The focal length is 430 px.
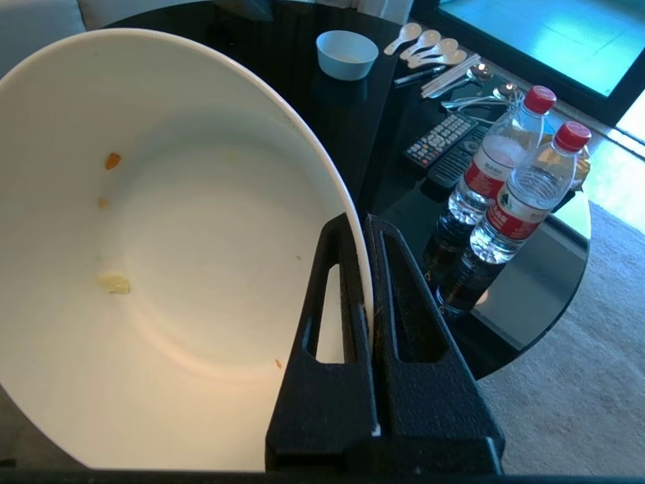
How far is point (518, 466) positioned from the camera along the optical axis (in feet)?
2.832

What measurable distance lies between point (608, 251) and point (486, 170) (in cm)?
96.8

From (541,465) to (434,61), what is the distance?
0.867 m

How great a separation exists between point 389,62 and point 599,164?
3.598ft

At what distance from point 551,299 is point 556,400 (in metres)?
0.524

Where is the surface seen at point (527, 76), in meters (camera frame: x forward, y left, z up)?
(1.832, -0.870, 0.705)

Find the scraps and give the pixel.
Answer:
(113, 283)

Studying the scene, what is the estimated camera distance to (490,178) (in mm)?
565

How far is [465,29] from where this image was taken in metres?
1.900

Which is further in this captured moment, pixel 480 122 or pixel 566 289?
pixel 480 122

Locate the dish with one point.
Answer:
(150, 256)

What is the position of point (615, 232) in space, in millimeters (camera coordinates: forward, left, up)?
(1335, -914, 28)

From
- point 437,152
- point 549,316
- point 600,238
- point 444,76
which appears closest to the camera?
point 549,316

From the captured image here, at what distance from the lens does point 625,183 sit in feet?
4.924

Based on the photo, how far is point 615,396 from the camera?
3.240ft

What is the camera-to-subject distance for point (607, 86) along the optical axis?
1.700m

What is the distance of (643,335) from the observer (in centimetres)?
110.7

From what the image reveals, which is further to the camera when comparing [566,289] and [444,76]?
[444,76]

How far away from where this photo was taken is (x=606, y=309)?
1.144 meters
